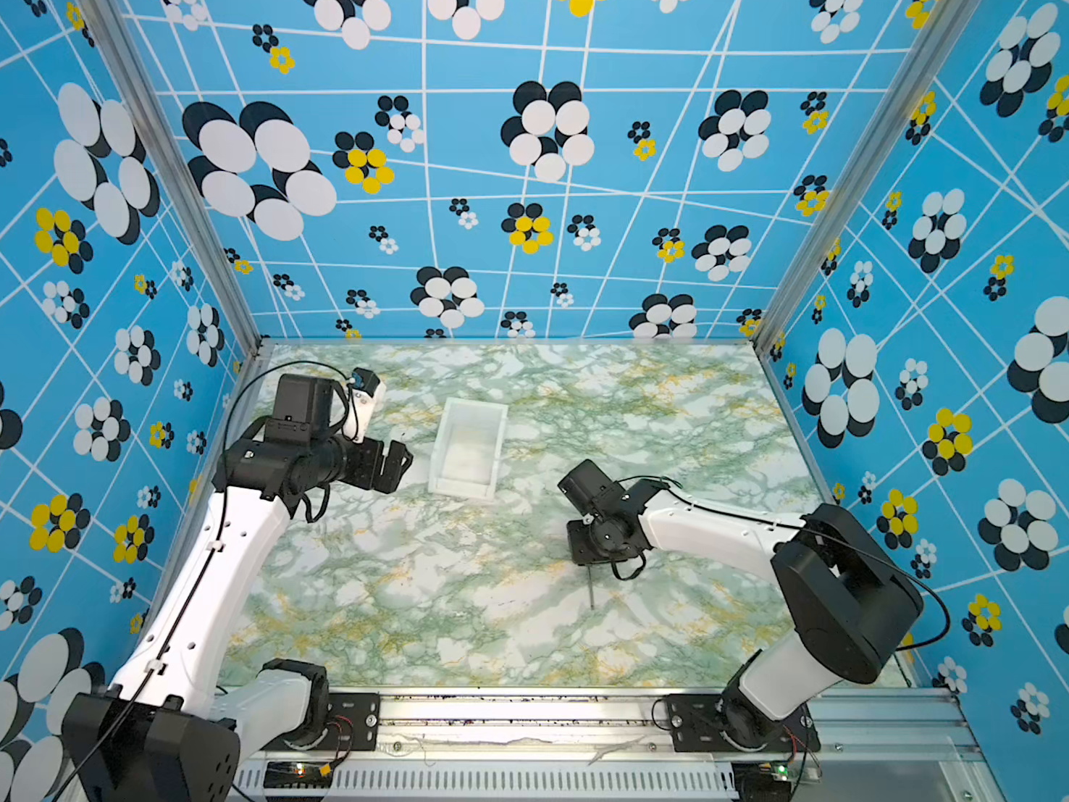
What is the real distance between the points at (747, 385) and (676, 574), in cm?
47.8
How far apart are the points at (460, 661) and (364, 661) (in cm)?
14.5
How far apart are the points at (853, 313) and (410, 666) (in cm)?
98.4
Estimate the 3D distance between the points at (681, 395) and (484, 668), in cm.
67.6
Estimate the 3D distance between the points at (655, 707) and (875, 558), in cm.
40.2
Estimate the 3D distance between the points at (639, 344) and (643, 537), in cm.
68.5
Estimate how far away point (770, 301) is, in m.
1.171
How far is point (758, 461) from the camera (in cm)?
102.2
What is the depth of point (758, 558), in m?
0.512
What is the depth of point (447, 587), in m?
0.876
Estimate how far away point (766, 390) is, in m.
1.141
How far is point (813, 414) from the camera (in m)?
1.079
